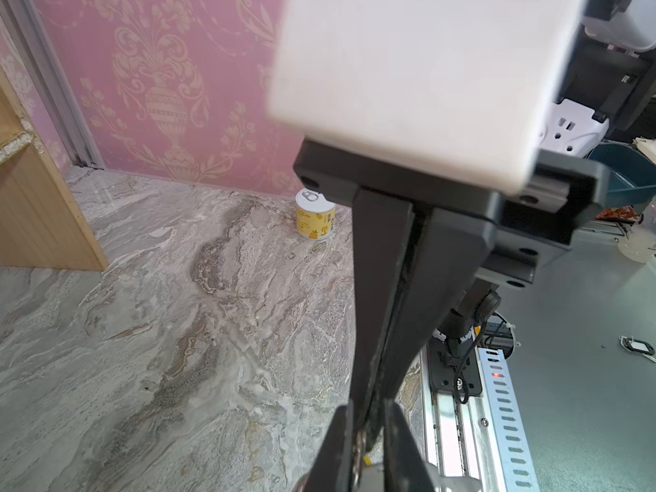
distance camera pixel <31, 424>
about 39.8 centimeters

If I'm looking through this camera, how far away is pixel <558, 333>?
about 48.5 centimeters

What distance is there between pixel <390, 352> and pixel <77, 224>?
about 52.5 centimeters

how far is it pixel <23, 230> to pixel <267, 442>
about 42.8 centimeters

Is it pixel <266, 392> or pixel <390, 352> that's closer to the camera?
pixel <390, 352>

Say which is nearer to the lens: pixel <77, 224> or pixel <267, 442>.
pixel <267, 442>

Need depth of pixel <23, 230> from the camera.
about 49.5 centimeters

